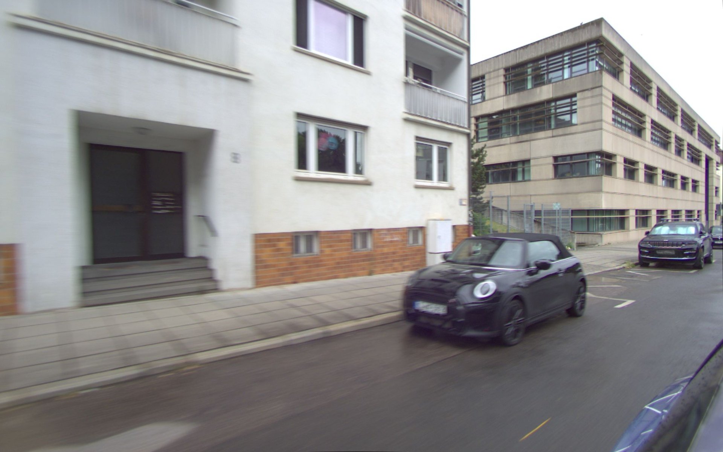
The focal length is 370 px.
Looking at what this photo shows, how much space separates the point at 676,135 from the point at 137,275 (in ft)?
182

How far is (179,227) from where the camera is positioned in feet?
26.0

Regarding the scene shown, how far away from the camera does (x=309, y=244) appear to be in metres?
9.29

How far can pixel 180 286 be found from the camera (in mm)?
6778

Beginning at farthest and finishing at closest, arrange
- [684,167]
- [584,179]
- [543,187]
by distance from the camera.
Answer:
[684,167] → [543,187] → [584,179]

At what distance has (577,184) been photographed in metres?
28.9

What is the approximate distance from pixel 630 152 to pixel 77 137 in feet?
124

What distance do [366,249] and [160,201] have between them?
16.1ft

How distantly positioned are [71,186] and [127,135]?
1.35 metres

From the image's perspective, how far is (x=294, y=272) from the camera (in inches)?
322

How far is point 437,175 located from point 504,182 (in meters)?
22.6

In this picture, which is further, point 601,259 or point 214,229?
point 601,259

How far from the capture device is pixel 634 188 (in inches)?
1267

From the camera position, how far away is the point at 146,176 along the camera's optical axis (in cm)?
752

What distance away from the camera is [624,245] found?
25.8m

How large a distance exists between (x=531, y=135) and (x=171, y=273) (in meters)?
31.5

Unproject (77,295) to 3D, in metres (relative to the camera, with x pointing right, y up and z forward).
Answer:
(-4.26, -1.08, 5.71)

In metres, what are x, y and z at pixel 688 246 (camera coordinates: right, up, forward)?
(12.36, -0.91, 13.93)

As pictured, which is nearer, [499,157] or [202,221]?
[202,221]

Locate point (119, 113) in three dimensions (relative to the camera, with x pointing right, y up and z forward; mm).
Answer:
(-3832, 1686, 6044)

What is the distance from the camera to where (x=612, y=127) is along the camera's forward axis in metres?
28.4

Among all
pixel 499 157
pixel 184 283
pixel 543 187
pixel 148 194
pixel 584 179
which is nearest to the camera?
pixel 184 283

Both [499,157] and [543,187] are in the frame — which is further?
[499,157]
